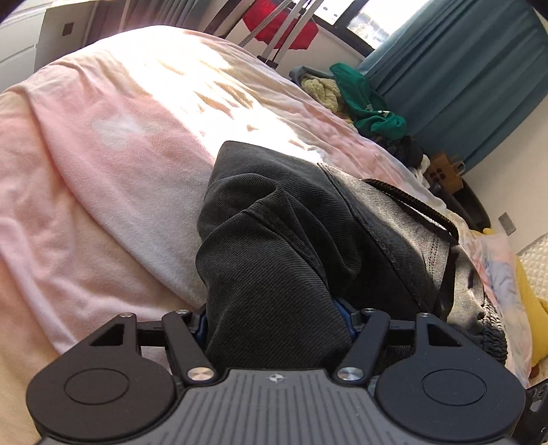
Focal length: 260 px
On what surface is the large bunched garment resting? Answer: The garment is resting on the bed's pale pink and cream bedding.
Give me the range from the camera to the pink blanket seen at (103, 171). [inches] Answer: About 6.4 in.
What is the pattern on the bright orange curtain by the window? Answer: The curtain is blue-grey, not orange.
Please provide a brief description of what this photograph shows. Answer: A black gripper is positioned at a bunched dark garment on a bed with pale pink and cream bedding, with other fabric items and a blue-grey curtain in the background.
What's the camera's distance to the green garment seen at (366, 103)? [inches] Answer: About 49.9 in.
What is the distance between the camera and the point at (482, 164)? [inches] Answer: About 59.9 in.
